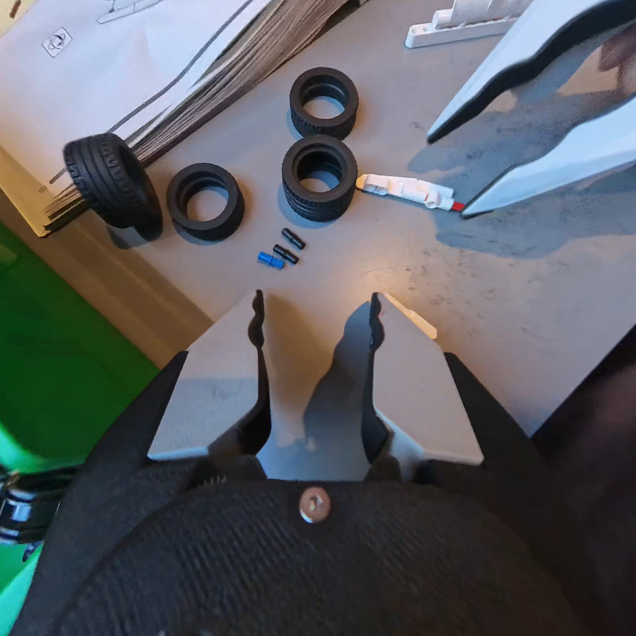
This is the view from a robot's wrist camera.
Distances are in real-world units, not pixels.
Measured point to point, the point at (518, 347) and the point at (165, 543) are 19 cm apart.
The point at (296, 29) sits 17 cm from the camera.
The camera depth at the point at (269, 128) is 18 cm.
Between the point at (234, 345) and the point at (165, 543), the one that comes first in depth is the point at (165, 543).
Of the point at (518, 347) and the point at (68, 398), the one sitting further away is the point at (518, 347).
The point at (604, 114) is at a depth of 11 cm.
